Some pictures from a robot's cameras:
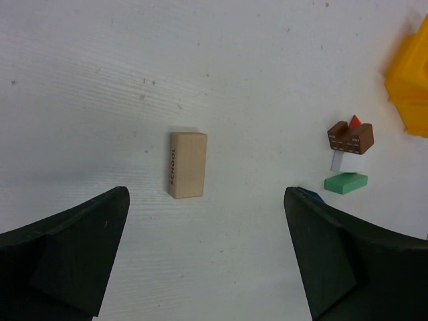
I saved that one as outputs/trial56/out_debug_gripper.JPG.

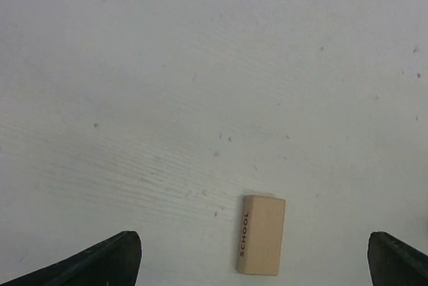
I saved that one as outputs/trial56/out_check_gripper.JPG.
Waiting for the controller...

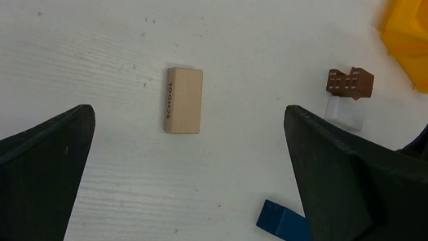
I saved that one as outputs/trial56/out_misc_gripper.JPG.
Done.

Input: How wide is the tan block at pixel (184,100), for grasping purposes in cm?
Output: 3
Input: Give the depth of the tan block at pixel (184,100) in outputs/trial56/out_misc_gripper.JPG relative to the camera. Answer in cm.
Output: 29
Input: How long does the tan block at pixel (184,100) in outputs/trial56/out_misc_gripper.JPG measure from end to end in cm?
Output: 6
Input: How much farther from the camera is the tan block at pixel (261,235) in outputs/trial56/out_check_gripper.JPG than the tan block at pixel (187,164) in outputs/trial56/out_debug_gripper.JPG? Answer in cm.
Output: 5
